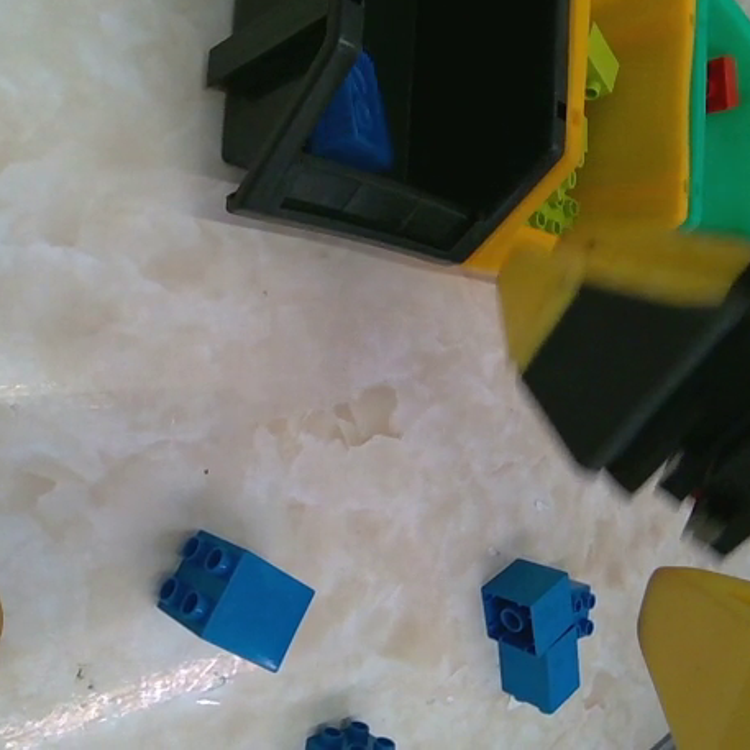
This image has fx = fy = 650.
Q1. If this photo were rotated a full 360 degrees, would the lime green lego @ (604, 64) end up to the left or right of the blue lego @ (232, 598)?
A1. right

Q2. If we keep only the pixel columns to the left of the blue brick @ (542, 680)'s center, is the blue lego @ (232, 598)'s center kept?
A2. yes

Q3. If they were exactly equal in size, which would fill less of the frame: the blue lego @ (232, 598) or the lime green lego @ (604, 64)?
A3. the lime green lego

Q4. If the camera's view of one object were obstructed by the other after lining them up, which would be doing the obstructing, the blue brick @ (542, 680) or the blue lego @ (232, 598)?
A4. the blue lego

